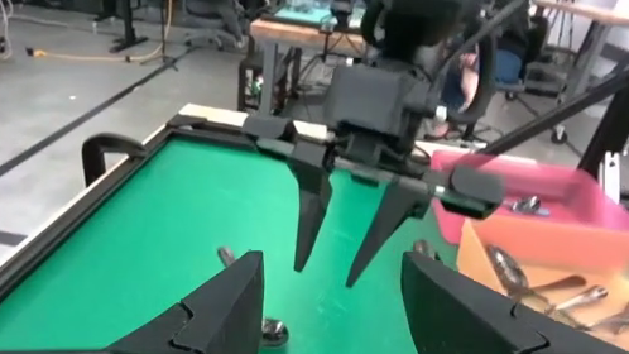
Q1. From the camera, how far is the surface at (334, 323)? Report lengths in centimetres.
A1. 41.1 cm

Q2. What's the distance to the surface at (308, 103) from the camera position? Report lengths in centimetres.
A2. 289.3 cm

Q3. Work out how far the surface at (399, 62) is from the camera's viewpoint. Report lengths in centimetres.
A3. 27.6 cm

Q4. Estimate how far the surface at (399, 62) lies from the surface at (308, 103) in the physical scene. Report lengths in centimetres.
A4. 265.6 cm

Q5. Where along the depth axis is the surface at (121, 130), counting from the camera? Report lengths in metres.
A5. 2.555 m

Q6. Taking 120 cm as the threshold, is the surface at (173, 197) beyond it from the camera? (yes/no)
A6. No

